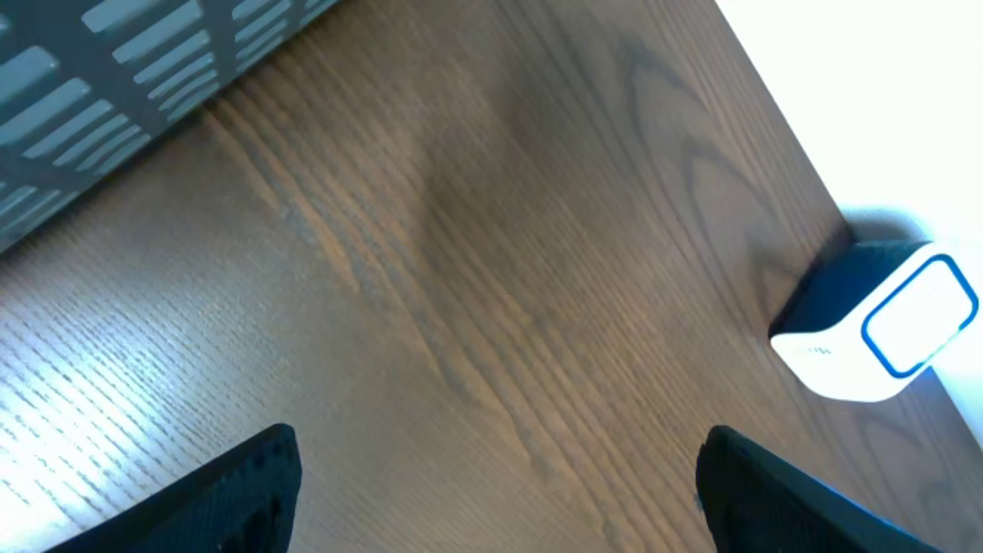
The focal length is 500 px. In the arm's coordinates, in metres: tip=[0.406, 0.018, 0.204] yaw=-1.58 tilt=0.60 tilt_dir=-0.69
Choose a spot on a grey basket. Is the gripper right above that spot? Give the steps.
Grey basket: pixel (114, 63)
Going straight down, the gripper lands at: (347, 332)
Error right in the image ~ -0.078 m
Error up in the image ~ 0.088 m
Image right, in the arm's axes = (cos(yaw), sin(yaw)) = (cos(-1.58), sin(-1.58)) = (-0.009, -1.000)
Image up, in the arm's axes = (-sin(yaw), cos(yaw)) = (1.000, -0.009)
Move = error right * image right + error up * image up = -0.078 * (-0.009, -1.000) + 0.088 * (1.000, -0.009) = (0.089, 0.077) m
New position = tip + move = (0.406, 0.018) + (0.089, 0.077) = (0.495, 0.095) m
Distance to move = sqrt(0.089**2 + 0.077**2) = 0.118 m
Lined up (within 0.02 m)? 0.118 >= 0.02, so no
